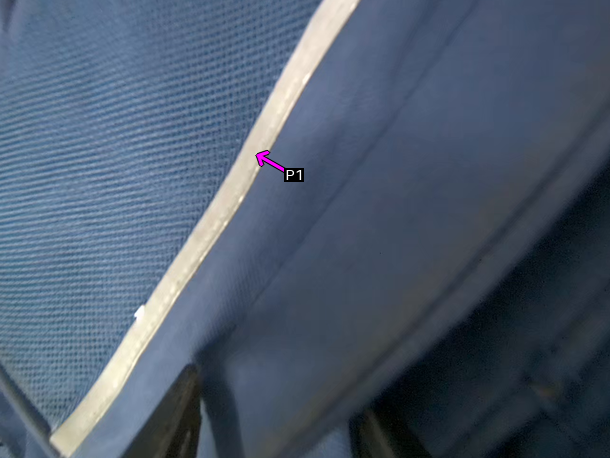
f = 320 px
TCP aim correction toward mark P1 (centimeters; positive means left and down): 0, -6
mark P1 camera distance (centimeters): 8
